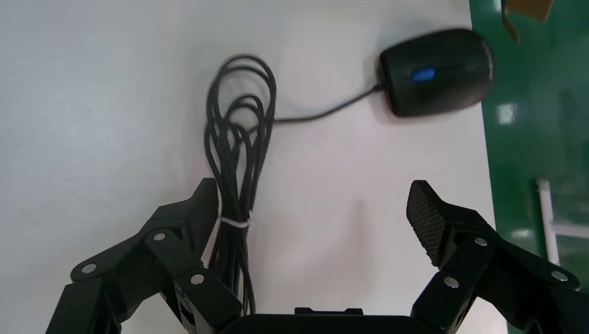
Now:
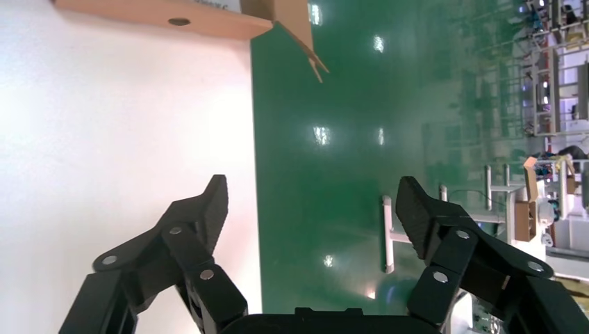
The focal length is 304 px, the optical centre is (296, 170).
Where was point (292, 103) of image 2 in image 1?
hidden
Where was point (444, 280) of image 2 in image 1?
on the gripper
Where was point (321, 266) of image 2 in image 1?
hidden
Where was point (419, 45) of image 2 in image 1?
out of view
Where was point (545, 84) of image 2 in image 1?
out of view
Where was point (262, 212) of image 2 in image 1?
hidden
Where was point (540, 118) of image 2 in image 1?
out of view
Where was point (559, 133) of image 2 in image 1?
out of view
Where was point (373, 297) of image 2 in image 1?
hidden
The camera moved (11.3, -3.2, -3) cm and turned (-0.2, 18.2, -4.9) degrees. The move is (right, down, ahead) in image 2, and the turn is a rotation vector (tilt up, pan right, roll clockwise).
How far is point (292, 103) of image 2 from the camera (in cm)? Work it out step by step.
In image 1: hidden, so can't triangulate
Estimated depth: about 113.9 cm
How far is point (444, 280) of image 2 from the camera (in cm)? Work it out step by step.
In image 1: it moves with the camera, so can't triangulate
Estimated depth: about 8.4 cm
